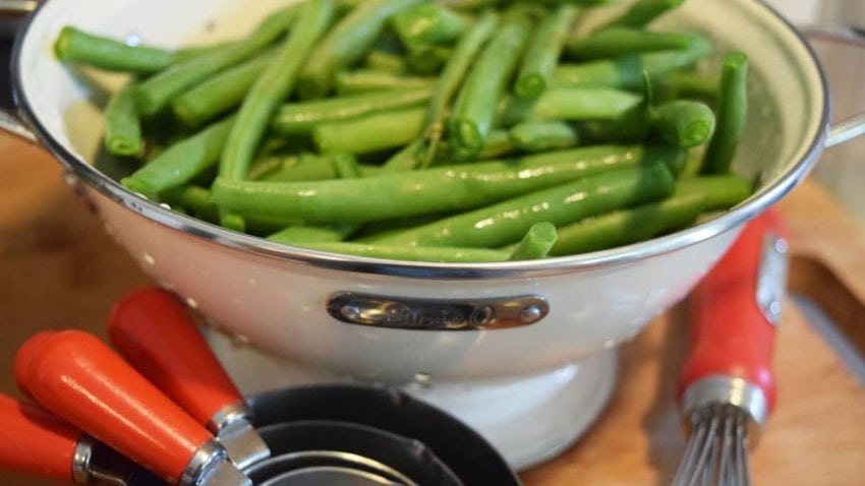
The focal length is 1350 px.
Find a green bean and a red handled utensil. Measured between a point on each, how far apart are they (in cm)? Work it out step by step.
Green bean: at (428, 186), depth ≈ 31.6 cm
Red handled utensil: at (185, 369), depth ≈ 30.7 cm
Difference in the image plane ≈ 7.0 cm
Depth difference = 31.6 − 30.7 = 0.9 cm
Straight-line distance = √(difference in the image plane² + depth difference²) = √(7.0² + 0.9²) = 7.1 cm
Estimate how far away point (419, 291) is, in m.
0.280
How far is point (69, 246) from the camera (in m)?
0.408
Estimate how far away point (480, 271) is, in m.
0.271
